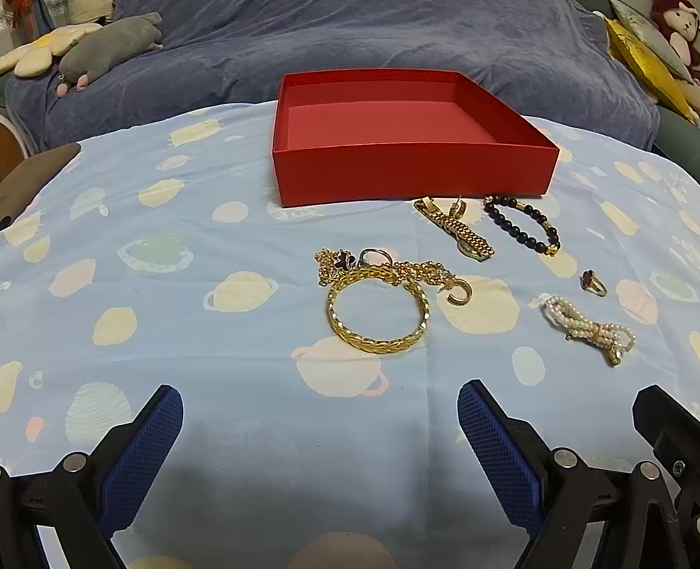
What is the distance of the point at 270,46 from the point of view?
2.510 feet

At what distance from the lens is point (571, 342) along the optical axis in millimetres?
183

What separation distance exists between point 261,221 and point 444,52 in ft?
2.673

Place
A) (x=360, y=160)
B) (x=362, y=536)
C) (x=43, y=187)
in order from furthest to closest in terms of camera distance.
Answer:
(x=43, y=187), (x=360, y=160), (x=362, y=536)

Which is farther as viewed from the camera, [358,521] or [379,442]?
[379,442]

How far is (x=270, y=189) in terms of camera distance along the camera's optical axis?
0.282 m

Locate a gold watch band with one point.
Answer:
(455, 227)

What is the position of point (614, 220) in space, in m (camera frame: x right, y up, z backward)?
(0.266, 0.065, -0.269)

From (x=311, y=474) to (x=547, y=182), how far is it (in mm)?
293

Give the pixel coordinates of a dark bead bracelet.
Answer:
(522,224)

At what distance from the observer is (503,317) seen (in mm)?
196

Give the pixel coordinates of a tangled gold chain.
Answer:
[393, 268]

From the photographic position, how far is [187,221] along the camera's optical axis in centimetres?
25.3

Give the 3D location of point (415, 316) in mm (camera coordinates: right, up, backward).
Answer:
(37, -18, -196)

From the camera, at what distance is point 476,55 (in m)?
0.765

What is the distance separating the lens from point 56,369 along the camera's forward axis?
0.518 ft

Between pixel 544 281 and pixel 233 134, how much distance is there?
0.352 m

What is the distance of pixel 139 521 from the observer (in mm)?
111

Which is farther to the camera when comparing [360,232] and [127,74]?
[127,74]

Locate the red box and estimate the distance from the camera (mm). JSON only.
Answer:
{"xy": [410, 162], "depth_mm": 246}

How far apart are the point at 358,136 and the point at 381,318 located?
0.236 m

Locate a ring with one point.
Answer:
[593,283]

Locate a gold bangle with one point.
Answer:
[378, 315]
